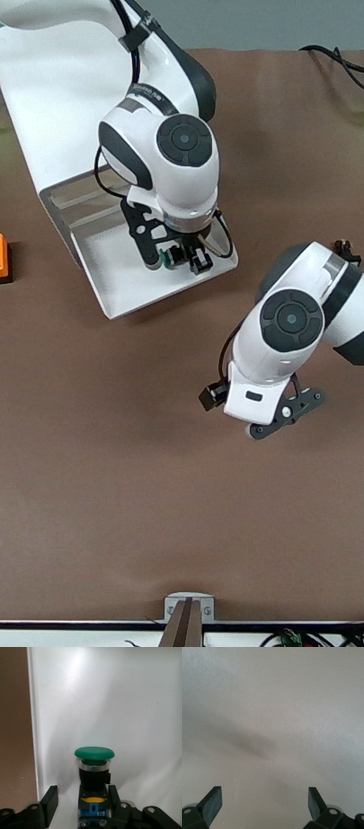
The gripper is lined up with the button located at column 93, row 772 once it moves 1.1 cm to the right and 3.1 cm up.
